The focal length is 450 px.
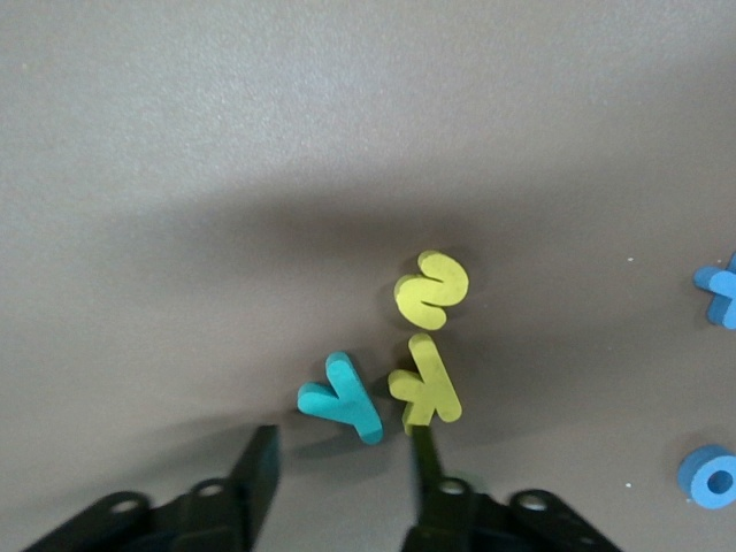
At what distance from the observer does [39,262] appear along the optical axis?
139 mm

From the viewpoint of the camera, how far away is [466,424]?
0.17m

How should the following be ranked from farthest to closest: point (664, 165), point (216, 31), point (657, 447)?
point (657, 447) → point (664, 165) → point (216, 31)

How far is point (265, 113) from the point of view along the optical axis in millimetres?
136

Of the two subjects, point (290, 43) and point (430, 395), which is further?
point (430, 395)

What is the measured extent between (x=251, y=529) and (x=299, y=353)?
5.5 cm

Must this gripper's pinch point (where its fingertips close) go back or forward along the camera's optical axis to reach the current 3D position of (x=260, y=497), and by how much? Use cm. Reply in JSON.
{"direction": "back", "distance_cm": 2.9}

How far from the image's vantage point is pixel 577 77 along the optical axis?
0.14 meters

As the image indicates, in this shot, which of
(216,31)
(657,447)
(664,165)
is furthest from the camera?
(657,447)

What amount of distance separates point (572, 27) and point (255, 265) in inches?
4.97

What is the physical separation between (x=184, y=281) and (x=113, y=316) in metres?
0.03

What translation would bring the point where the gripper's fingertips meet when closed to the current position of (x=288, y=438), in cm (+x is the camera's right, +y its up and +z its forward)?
(-2.0, 0.5, -0.2)

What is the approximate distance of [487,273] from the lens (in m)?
0.16

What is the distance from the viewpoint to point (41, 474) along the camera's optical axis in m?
0.15

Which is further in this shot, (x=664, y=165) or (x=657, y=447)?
(x=657, y=447)

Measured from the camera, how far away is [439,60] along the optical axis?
0.451ft

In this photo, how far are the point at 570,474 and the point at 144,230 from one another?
0.18 m

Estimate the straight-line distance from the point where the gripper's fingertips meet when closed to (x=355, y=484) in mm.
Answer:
18

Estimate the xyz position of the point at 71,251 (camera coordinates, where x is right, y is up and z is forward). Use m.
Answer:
(-0.094, 0.009, 0.139)

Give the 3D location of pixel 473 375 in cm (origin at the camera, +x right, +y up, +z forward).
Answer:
(3.8, -3.5, 16.5)

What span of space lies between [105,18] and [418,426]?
0.521 ft

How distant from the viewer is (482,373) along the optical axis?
0.17 metres

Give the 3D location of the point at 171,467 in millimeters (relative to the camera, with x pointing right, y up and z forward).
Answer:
(-72, -67, 160)

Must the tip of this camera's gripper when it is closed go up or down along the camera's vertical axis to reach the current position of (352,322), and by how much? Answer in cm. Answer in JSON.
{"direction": "up", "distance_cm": 4.8}

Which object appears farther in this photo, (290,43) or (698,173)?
(698,173)

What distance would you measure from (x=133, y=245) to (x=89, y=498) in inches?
3.76

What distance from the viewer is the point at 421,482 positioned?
12.2 centimetres
